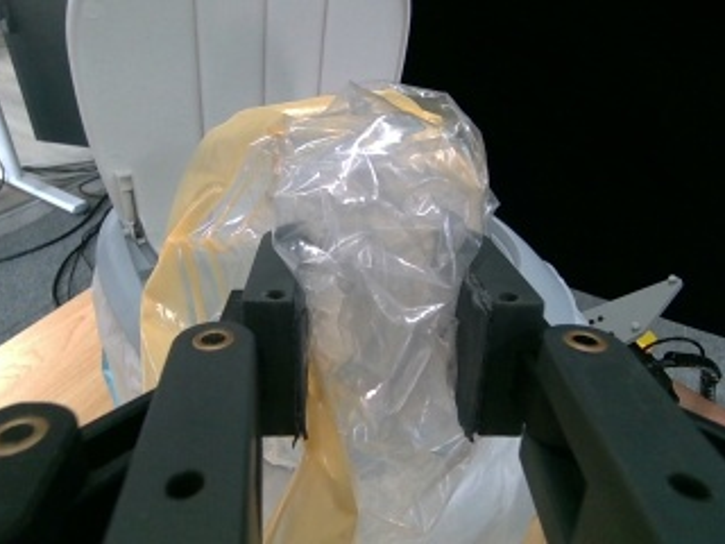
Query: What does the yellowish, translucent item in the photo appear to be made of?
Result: It appears to be made of thin plastic film.
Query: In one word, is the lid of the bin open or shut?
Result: Open
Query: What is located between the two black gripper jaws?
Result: Crumpled clear plastic
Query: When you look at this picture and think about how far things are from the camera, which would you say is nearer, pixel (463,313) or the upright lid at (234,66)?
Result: Pixel (463,313) is the nearer one.
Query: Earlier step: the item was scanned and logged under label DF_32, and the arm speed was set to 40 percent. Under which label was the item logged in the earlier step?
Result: The item was logged under label DF_32.
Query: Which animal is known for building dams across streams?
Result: The beaver
